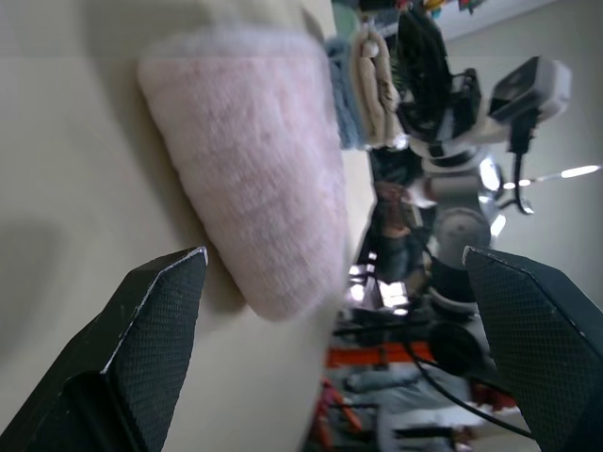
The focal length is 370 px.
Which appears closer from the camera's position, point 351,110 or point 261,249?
point 261,249

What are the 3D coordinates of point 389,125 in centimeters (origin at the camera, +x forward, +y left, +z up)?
(50.5, -12.0, 13.8)

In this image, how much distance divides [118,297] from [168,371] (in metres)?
0.018

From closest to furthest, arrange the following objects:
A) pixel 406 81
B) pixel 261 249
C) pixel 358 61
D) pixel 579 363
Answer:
pixel 579 363 → pixel 261 249 → pixel 406 81 → pixel 358 61

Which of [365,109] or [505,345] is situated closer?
[505,345]

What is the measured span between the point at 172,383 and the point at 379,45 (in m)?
0.491

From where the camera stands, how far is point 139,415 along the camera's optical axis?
63mm

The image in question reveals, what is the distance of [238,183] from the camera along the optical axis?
5.94 inches

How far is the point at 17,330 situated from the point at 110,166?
0.184 ft

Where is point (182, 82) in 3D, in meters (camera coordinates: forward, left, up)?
(0.133, 0.043, 0.052)

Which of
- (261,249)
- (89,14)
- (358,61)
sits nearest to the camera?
(89,14)

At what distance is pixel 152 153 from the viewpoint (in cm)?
13.7

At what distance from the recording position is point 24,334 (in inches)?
3.34

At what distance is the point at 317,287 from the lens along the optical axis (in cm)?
19.1

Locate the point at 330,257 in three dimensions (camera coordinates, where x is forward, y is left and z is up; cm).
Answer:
(19.5, -1.5, -1.6)

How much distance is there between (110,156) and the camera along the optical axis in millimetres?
120

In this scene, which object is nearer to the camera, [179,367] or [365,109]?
[179,367]

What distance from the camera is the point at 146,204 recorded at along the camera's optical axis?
132mm

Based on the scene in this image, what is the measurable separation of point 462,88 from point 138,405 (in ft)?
1.022

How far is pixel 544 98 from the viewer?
0.273 m

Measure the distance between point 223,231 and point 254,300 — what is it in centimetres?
4.4

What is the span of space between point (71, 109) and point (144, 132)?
0.028 m

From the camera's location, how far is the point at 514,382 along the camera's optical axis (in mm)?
77
